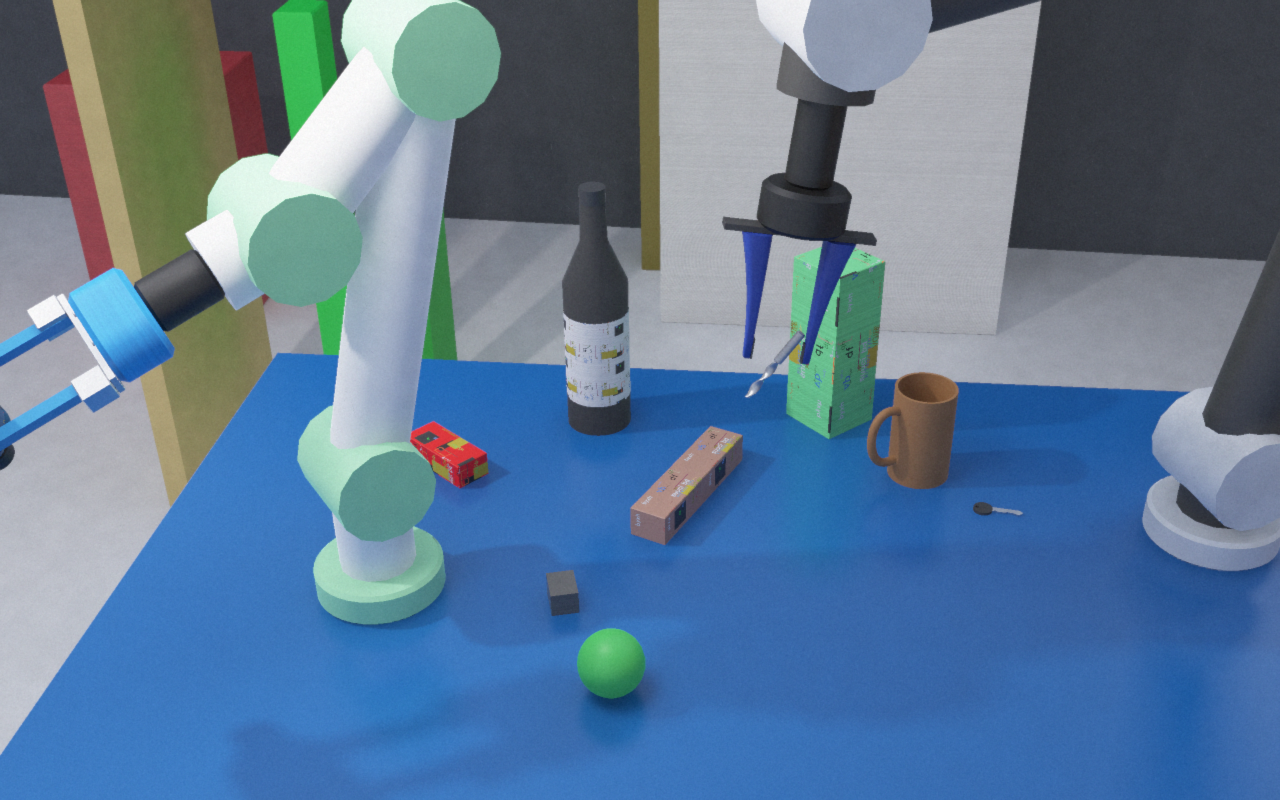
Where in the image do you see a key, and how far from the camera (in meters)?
[989,509], 1.489 meters

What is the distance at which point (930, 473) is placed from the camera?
152.0cm

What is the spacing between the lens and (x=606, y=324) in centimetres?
155.9

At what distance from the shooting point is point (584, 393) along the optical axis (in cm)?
160.7

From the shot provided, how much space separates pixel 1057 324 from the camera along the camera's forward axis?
355.5cm

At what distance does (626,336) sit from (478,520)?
0.278 meters

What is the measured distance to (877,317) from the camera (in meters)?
1.581

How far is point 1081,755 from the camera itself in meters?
1.183

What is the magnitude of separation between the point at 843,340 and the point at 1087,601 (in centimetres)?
39.5

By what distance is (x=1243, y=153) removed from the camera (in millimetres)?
3718

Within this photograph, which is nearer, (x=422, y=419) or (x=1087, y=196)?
(x=422, y=419)

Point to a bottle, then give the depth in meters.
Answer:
(596, 325), 1.557 meters

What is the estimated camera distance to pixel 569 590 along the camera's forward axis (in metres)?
1.345

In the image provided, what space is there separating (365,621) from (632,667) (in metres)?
0.286

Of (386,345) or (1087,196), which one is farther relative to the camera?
(1087,196)

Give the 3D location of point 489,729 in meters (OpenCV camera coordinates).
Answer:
(-0.134, 0.293, 1.219)

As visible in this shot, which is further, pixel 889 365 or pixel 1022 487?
pixel 889 365

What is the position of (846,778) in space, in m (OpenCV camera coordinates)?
(0.175, 0.321, 1.164)

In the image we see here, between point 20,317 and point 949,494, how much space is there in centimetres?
294.9
